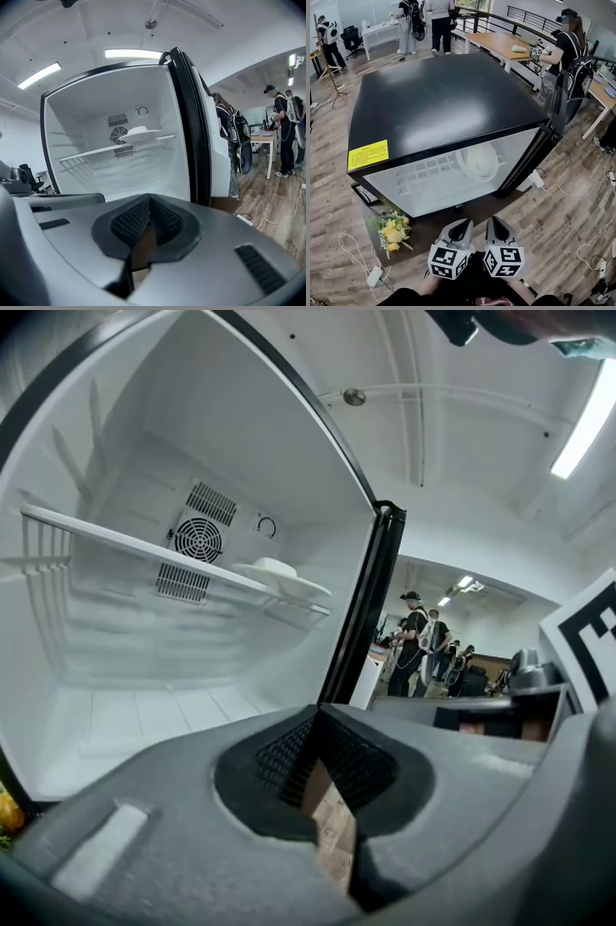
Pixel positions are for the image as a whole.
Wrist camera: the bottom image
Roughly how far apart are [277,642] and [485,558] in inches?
116.48

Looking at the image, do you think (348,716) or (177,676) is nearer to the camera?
(348,716)

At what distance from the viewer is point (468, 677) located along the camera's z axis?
8.404 ft

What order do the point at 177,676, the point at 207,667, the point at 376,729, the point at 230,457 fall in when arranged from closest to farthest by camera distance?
the point at 376,729, the point at 230,457, the point at 177,676, the point at 207,667

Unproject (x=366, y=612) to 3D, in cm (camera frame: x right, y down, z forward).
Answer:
(9.8, -0.9, 29.4)

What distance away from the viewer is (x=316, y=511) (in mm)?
331

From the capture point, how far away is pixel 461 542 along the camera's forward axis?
193.7 centimetres

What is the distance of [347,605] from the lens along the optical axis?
0.978 feet

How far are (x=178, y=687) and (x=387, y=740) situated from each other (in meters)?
0.362

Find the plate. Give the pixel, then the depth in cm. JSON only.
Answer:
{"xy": [283, 576], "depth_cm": 19.6}

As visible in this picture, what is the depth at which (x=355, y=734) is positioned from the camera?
73mm

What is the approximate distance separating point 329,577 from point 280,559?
0.146 m

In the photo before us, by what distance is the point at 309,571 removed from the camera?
0.352 m

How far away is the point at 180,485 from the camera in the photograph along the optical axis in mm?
225

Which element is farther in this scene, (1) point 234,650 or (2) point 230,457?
(1) point 234,650

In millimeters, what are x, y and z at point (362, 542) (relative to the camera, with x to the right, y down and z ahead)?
(95, -135, 295)

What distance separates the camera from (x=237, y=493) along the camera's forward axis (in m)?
0.301

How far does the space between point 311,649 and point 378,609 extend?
5.37 inches
